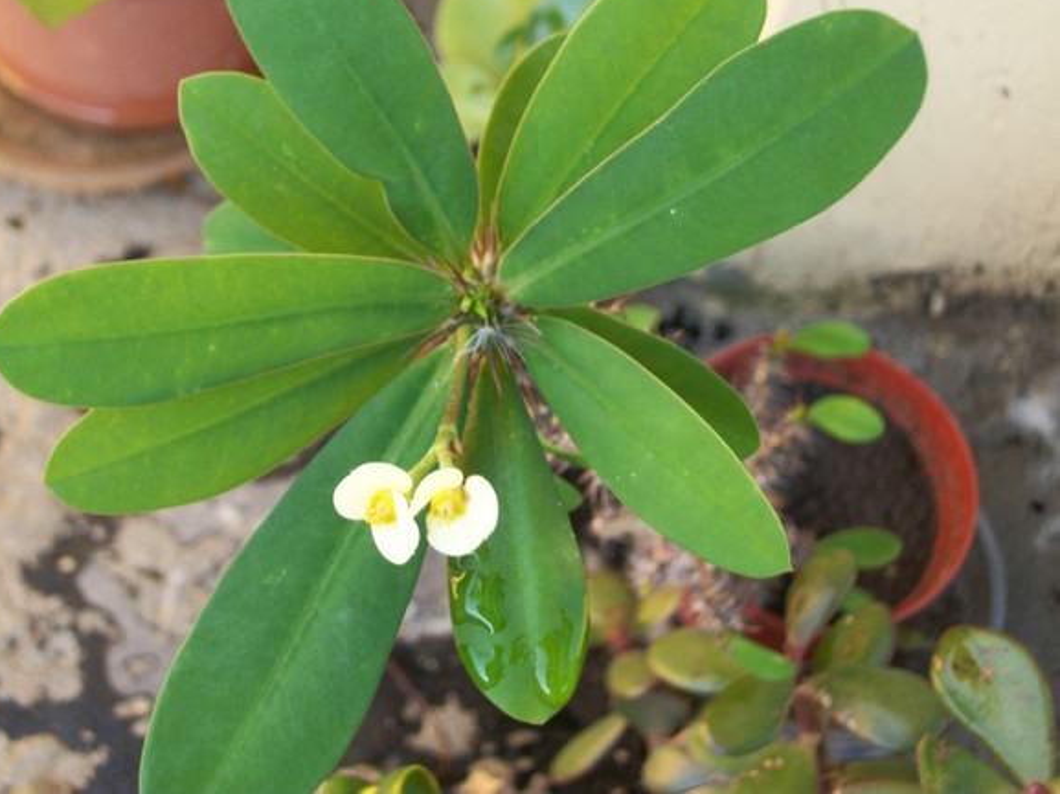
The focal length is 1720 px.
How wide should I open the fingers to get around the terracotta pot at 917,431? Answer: 11.6 cm
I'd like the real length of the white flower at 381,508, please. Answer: 2.5 cm
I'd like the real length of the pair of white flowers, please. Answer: 3.9 cm
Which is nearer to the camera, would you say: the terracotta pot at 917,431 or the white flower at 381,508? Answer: the white flower
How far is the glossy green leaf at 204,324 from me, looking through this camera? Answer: 42.8 cm
